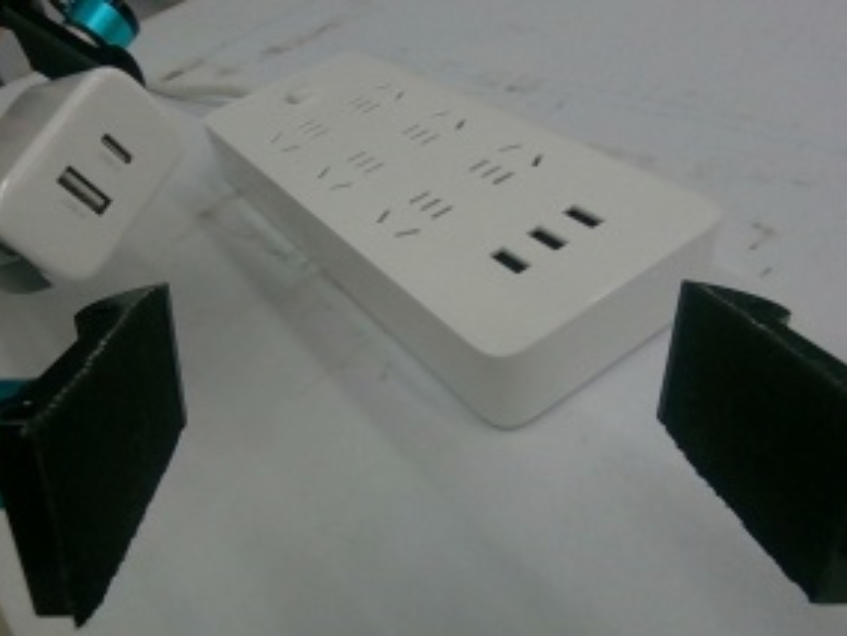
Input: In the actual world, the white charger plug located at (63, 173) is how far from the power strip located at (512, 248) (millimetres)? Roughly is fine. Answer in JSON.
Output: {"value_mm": 118}
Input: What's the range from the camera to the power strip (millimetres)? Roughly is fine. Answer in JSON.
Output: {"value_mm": 187}
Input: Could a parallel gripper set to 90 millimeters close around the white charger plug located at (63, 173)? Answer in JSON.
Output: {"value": true}
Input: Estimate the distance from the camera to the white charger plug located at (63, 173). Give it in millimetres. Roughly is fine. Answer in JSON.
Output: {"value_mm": 141}
